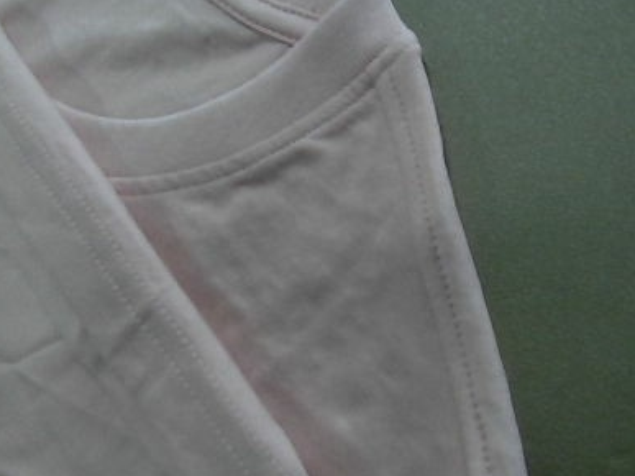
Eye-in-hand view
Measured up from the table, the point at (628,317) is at 0.0 centimeters.
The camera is 16.7 centimeters above the table.
